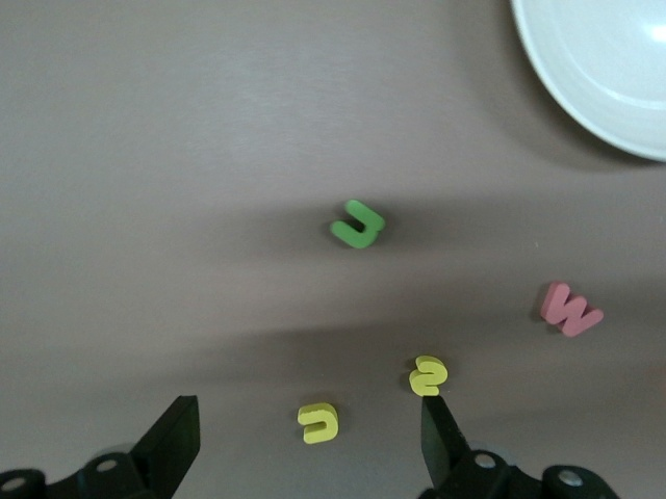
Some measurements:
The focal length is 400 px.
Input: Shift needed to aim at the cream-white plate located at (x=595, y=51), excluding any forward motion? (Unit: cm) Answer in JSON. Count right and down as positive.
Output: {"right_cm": 14.4, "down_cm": -16.3}
